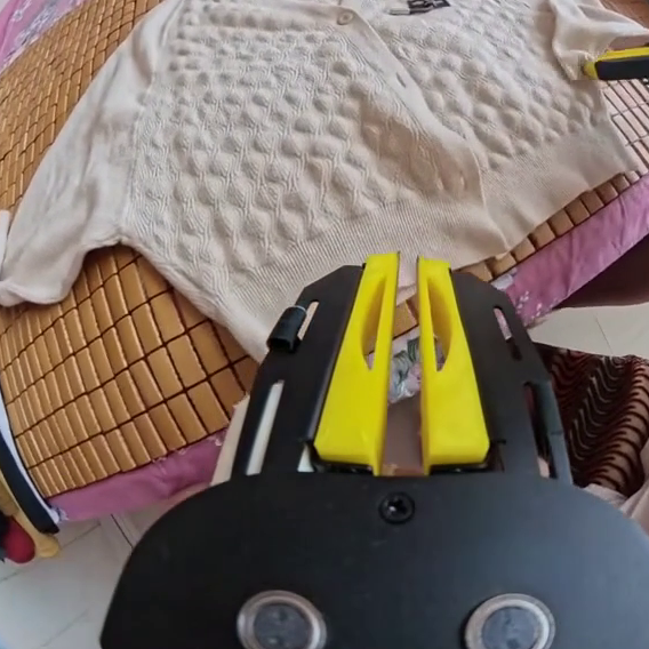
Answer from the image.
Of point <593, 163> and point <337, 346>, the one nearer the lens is point <337, 346>.
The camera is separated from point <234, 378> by 26.4cm.
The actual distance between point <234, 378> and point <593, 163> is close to 38.6cm.
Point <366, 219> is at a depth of 24.6cm.
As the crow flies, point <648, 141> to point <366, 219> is 37.2cm.
